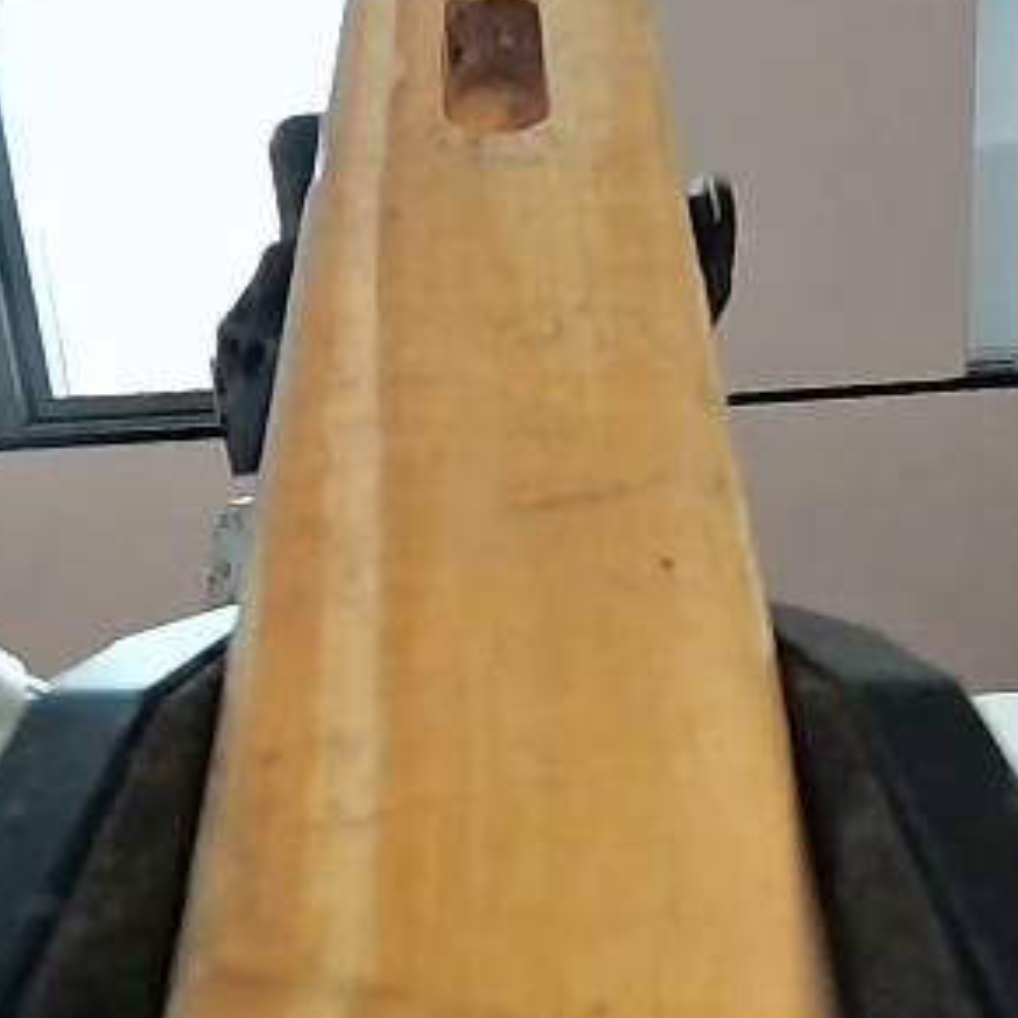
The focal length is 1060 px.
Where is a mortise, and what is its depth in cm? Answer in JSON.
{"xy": [498, 68], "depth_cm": 11.9}
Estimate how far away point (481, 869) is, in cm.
6.9
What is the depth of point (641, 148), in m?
0.11
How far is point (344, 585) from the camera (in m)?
0.08
